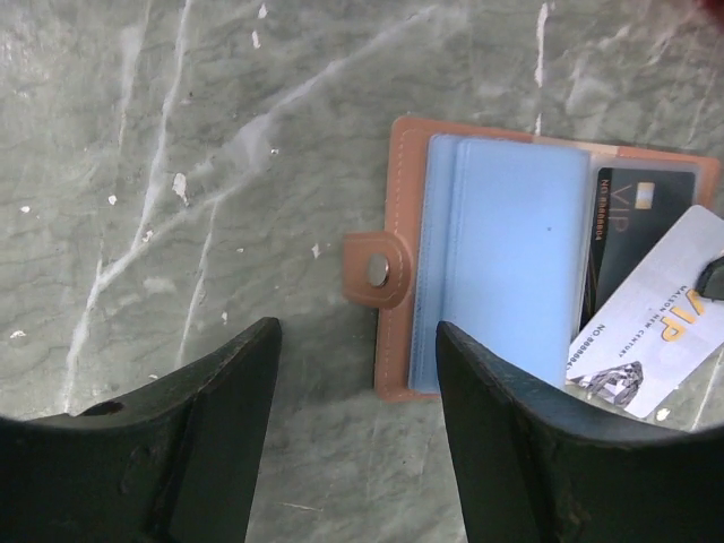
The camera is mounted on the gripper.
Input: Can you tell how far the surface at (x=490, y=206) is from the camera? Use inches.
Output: about 6.3 in
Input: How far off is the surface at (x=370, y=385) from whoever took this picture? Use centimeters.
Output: about 17.0 cm
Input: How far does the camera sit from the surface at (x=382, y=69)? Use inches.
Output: about 6.1 in
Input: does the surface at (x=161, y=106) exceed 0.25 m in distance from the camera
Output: no
